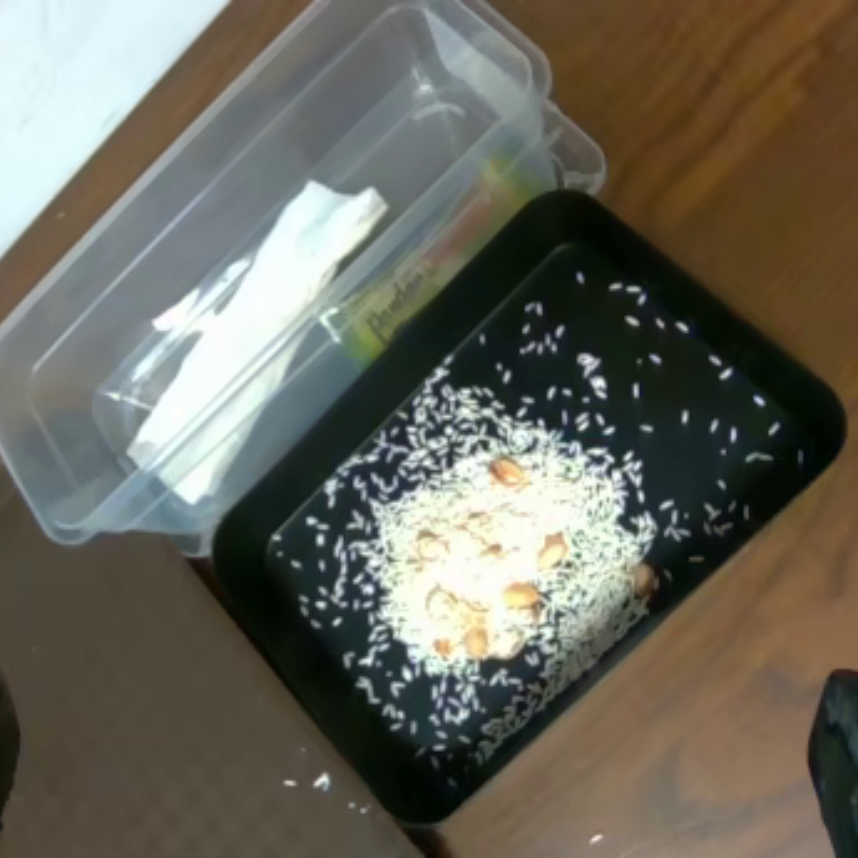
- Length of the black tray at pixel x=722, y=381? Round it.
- 29 centimetres
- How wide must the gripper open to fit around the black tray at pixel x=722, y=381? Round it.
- 19 centimetres
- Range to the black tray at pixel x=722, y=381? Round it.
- 39 centimetres
